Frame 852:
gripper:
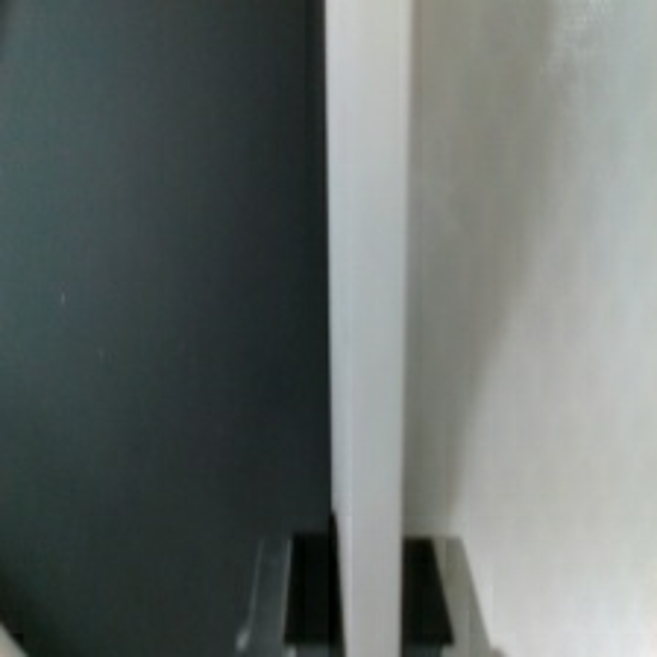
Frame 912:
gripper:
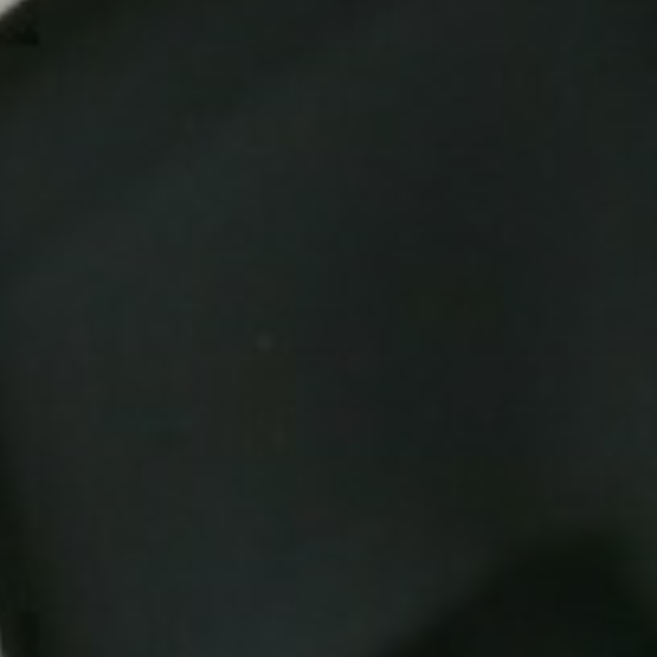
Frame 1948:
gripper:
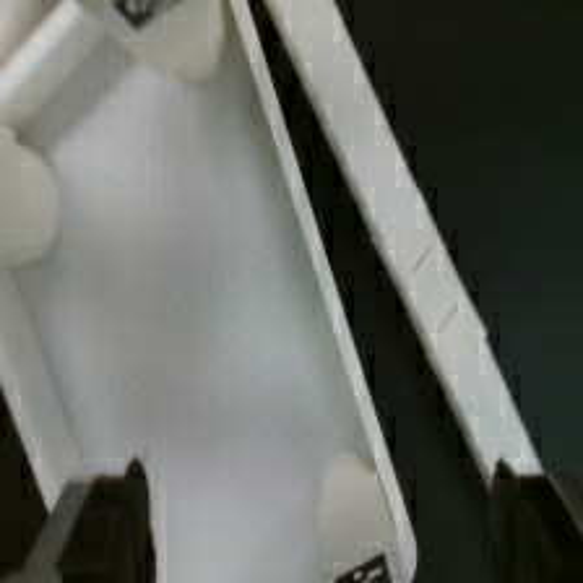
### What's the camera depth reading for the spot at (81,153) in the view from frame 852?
approximately 128mm

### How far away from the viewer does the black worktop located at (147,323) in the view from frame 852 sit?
approximately 133mm

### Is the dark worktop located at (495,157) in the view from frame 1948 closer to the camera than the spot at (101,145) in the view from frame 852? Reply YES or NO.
NO

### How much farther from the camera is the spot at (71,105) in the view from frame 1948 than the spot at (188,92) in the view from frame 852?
96mm

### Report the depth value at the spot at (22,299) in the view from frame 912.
approximately 242mm

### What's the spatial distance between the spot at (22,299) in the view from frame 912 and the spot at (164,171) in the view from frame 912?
approximately 39mm

